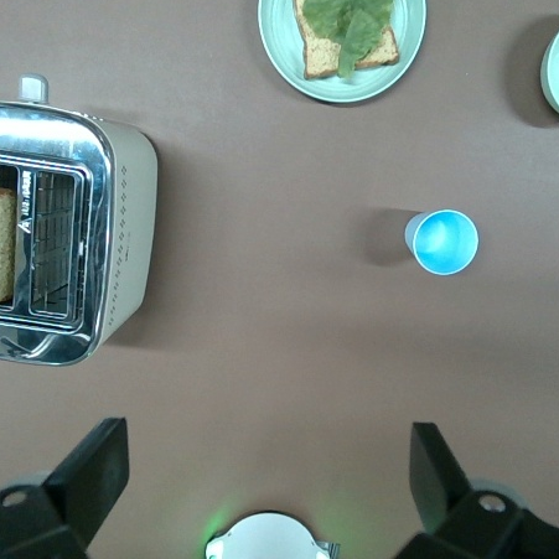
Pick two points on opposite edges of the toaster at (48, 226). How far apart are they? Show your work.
True span ≈ 25.1 cm
Endpoints: (41, 364), (55, 108)
Span in pixels = √((55 - 41)² + (364 - 108)²) = 256 px
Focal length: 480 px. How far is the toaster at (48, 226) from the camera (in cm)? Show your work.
Depth = focal length · true span / span in pixels = 480 · 25.1 / 256 = 47.1 cm
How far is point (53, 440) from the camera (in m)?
0.689
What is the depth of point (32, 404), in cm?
67.7
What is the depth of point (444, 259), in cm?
60.7
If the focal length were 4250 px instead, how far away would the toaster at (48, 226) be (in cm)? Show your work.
Depth = focal length · true span / span in pixels = 4250 · 25.1 / 256 = 416.7 cm
